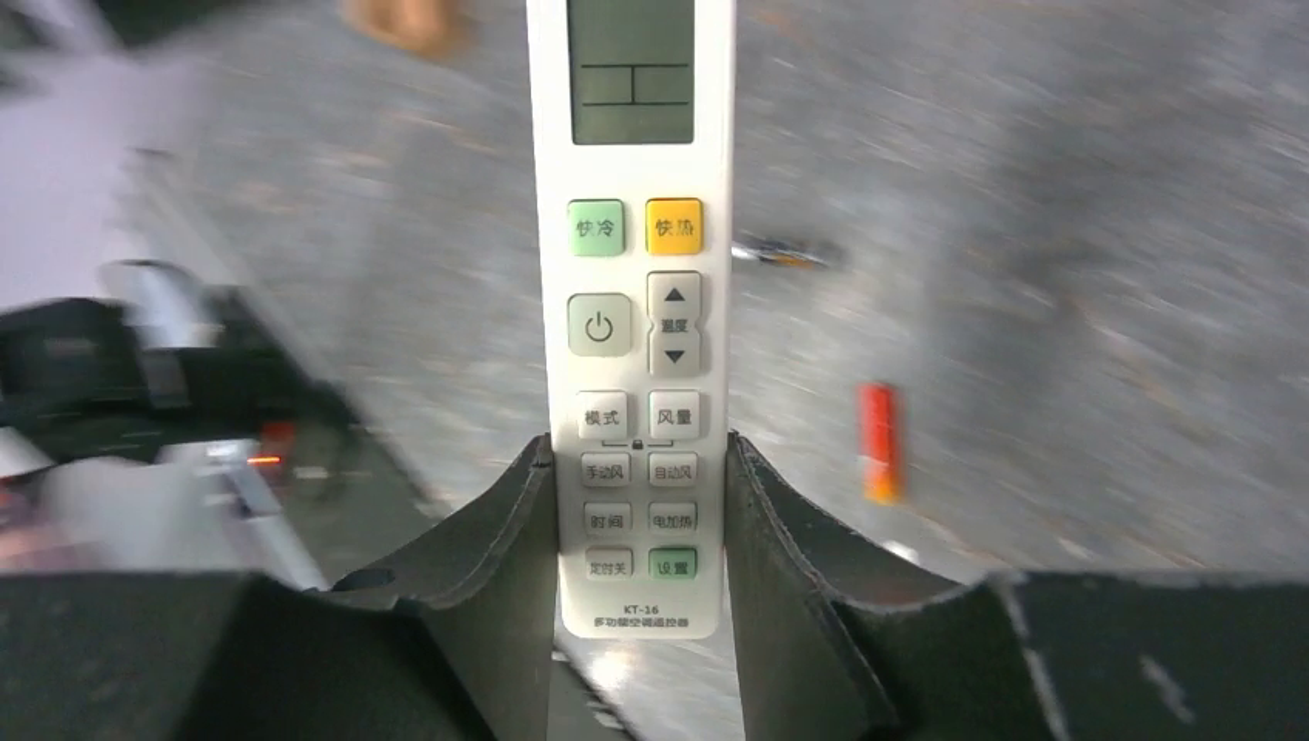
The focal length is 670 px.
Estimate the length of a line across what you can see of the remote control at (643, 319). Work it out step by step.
Actual size ≈ 3.4 cm
Opposite edges: (544, 319), (727, 319)
Size in pixels = 727 - 544 = 183 px
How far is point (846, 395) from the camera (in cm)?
25.4
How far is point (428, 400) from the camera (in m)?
0.383
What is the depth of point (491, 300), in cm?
35.6
